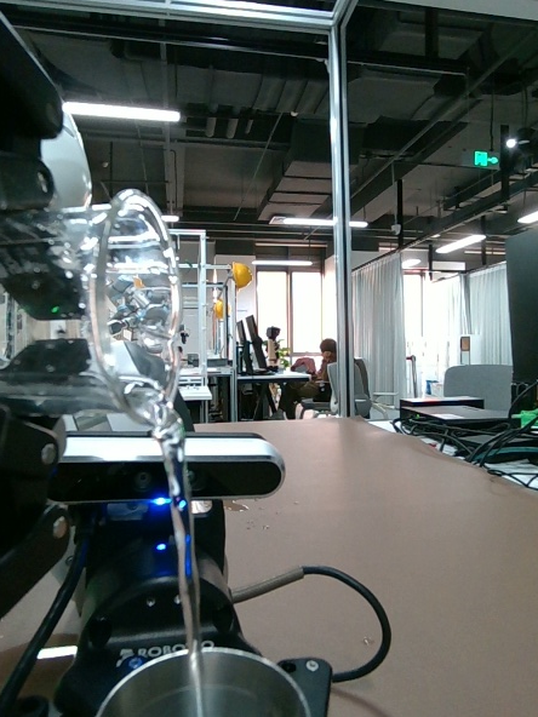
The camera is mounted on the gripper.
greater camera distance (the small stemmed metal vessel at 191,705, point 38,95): small stemmed metal vessel at 191,705
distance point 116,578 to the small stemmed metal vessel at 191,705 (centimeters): 6.3
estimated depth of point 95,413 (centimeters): 10.9
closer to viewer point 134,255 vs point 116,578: point 134,255
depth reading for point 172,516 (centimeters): 19.0
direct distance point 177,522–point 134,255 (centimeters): 11.0
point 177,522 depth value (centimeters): 18.5
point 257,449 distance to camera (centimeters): 20.4
